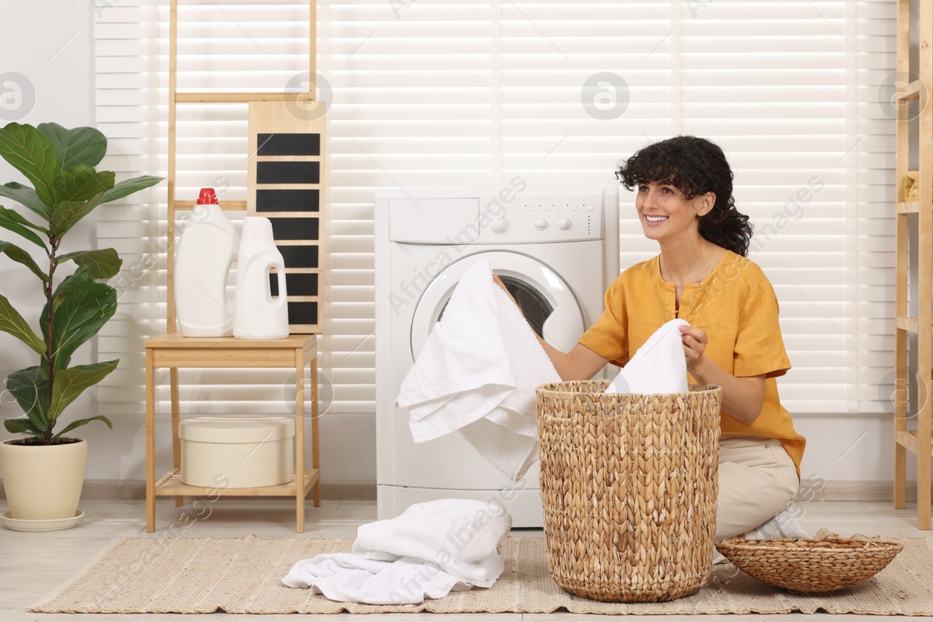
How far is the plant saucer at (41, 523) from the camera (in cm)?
270.3
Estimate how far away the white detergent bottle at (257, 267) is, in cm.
271.1
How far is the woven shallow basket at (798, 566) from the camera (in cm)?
199.0
